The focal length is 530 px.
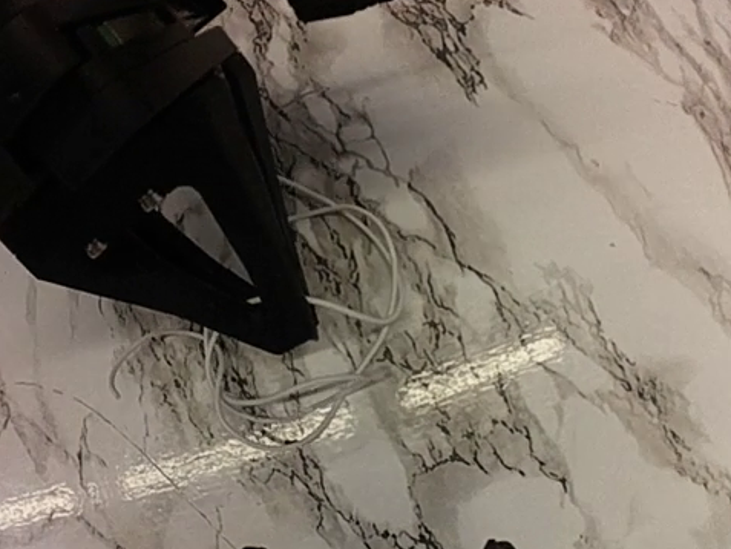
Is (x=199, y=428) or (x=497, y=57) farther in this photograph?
(x=497, y=57)

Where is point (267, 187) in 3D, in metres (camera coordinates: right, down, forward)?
(-0.025, -0.022, 0.131)

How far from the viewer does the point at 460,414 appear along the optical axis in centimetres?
17.1

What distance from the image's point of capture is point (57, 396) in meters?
0.174

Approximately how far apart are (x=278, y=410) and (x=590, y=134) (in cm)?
16.1

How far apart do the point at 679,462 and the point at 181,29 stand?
0.207m

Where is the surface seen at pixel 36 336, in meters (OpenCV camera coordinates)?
(-0.130, 0.023, 0.180)

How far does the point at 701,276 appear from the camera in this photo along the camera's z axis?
0.595ft

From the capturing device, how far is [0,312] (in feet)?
0.601

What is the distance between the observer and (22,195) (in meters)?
0.080

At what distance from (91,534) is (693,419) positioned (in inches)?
9.04

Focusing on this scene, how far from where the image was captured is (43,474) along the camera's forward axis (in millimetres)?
166

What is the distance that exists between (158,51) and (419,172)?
0.120 m

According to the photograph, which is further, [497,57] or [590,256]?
[497,57]

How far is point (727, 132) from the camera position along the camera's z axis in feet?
0.650

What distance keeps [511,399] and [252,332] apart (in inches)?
3.52

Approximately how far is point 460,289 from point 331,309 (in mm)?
45

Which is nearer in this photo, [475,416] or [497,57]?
[475,416]

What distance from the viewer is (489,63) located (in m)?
0.206

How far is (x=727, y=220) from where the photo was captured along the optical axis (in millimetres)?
187

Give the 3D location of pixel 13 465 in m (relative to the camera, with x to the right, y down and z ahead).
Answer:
(-0.140, 0.073, 0.167)
